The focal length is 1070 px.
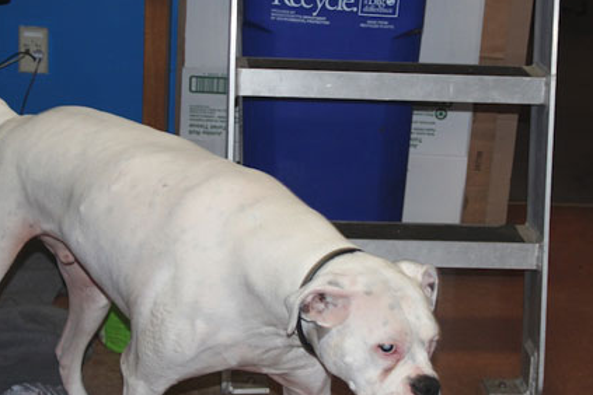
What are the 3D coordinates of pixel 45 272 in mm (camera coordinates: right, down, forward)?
(-663, 198, 2839)

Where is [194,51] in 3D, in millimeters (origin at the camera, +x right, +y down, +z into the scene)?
(-291, -417, 3032)

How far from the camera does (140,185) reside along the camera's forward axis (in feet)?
5.62

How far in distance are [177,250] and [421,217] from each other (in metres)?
1.68

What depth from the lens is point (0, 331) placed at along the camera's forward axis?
252 centimetres

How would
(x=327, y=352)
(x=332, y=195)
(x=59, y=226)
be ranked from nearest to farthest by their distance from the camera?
(x=327, y=352), (x=59, y=226), (x=332, y=195)

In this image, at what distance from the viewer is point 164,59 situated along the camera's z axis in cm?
241

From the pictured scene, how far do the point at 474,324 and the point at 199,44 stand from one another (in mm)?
1092

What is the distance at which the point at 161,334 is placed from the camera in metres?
1.62

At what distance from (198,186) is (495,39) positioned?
5.48 feet

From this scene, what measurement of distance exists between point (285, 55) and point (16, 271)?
3.01 feet

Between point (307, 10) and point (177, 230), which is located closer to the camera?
point (177, 230)

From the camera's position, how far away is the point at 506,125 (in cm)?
320

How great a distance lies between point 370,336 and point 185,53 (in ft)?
5.75

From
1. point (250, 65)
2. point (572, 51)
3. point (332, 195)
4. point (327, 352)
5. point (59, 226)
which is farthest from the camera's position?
point (572, 51)

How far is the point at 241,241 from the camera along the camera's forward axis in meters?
1.59

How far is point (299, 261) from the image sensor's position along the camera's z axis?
5.05 feet

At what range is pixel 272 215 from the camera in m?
1.62

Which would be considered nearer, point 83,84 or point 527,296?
point 527,296

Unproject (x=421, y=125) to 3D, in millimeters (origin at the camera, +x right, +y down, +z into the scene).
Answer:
(367, -212, 3127)

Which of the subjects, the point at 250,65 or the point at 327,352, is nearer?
the point at 327,352

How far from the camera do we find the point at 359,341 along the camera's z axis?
4.77 feet

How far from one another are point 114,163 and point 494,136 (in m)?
1.71
